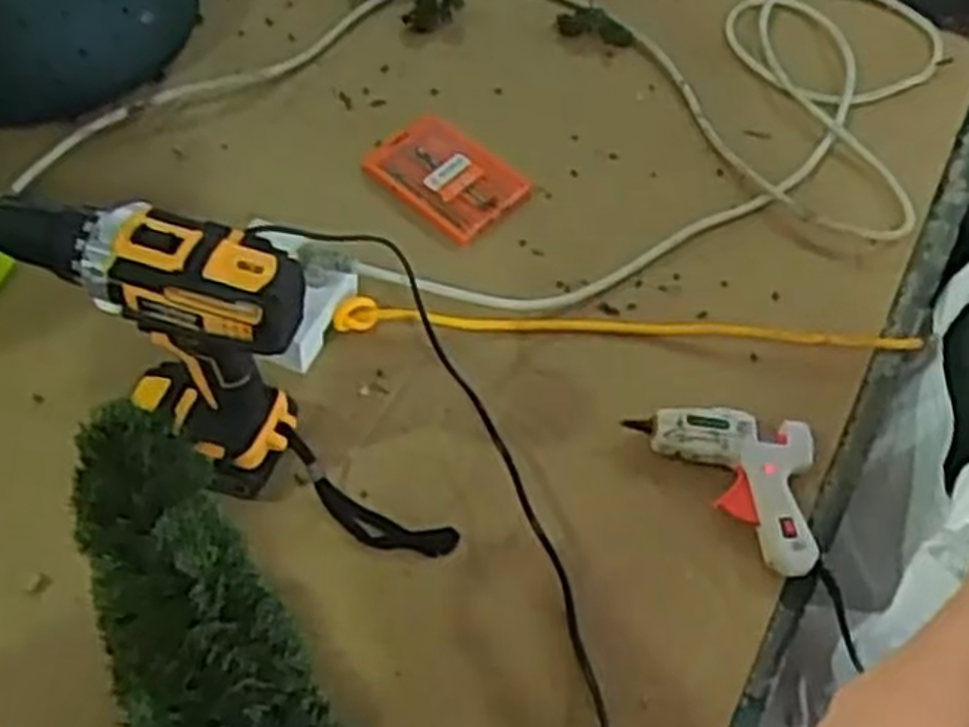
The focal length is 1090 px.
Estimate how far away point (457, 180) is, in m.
0.908
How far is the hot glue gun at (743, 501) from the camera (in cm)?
75.9
